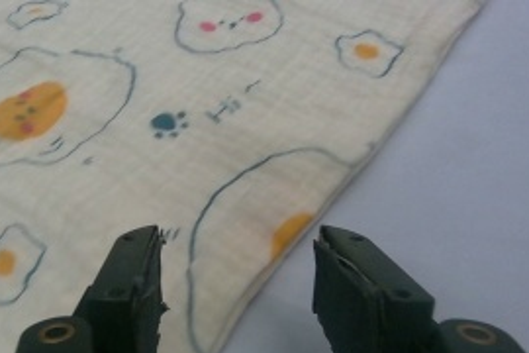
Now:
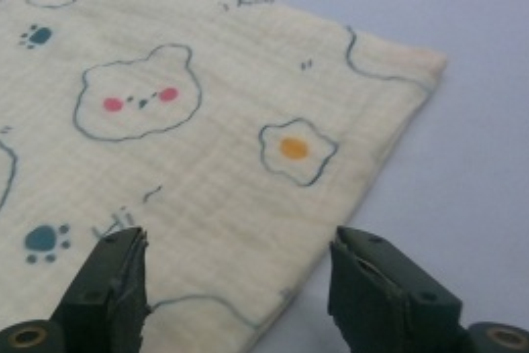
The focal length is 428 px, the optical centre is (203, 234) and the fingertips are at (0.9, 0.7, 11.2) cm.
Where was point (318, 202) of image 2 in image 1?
[391, 86]
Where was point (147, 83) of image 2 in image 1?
[234, 10]
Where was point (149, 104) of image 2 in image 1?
[239, 25]
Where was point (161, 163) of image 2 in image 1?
[256, 65]
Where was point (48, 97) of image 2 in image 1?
[150, 24]
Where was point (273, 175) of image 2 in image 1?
[350, 70]
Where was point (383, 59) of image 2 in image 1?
out of view
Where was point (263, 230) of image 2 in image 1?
[347, 106]
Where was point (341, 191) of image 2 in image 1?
[410, 77]
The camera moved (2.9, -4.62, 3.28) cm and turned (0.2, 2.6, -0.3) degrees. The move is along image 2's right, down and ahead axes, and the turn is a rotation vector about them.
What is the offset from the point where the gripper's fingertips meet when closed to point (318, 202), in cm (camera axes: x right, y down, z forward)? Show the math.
Match in image 1: (391, 86)
Lens distortion: small
With the camera's turn undone = (391, 86) rotated by (-0.2, -2.6, 0.3) degrees = (369, 91)
Disparity in y = 91 - 202 = -111 px
Pixels from centre = 91 - 234 = -143 px
Depth = (focal length · move down - pixels from centre · move ahead) / disparity = (428 · (-4.62) - (-143) · 3.28) / (-111) = (-1977.36 - (-469.04)) / (-111) = -1508.32 / (-111) = 13.6 cm
Right of the camera = (x - centre x) · depth / focal length = (318 - 203) · 13.6 / 428 = 3.7 cm
Down from the camera = (y - centre y) · depth / focal length = (202 - 234) · 13.6 / 428 = -1.0 cm
Offset = (right, down, depth) - fingertips = (3.7, -1.0, 13.6) - (0.9, 0.7, 11.2) = (2.8, -1.7, 2.4) cm
Would closing now pinch that exact spot? no
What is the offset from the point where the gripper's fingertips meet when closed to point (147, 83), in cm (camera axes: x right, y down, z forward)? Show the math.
Match in image 1: (234, 10)
Lens distortion: small
With the camera's turn undone = (234, 10) rotated by (-0.2, -2.6, 0.3) degrees = (216, 13)
Disparity in y = 13 - 83 = -70 px
Pixels from centre = 13 - 234 = -221 px
Depth = (focal length · move down - pixels from centre · move ahead) / disparity = (428 · (-4.62) - (-221) · 3.28) / (-70) = (-1977.36 - (-724.88)) / (-70) = -1252.48 / (-70) = 17.9 cm
Right of the camera = (x - centre x) · depth / focal length = (147 - 203) · 17.9 / 428 = -2.3 cm
Down from the camera = (y - centre y) · depth / focal length = (83 - 234) · 17.9 / 428 = -6.3 cm
Offset = (right, down, depth) - fingertips = (-2.3, -6.3, 17.9) - (0.9, 0.7, 11.2) = (-3.2, -7.0, 6.7) cm
Would closing now pinch that exact spot? no
